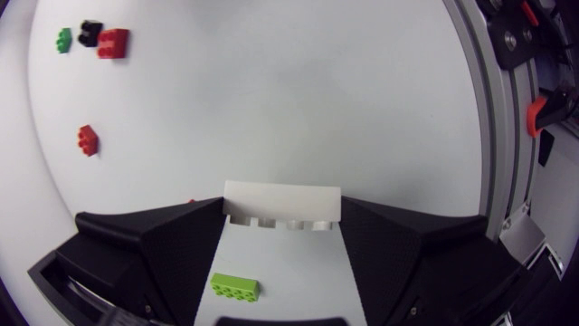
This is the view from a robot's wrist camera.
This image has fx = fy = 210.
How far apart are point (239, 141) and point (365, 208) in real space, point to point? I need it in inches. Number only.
4.5

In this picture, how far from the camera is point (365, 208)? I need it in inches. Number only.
3.2

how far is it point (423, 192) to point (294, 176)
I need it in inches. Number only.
4.8

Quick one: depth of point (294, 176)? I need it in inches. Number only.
6.6

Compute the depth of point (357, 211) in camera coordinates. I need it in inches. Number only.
3.5

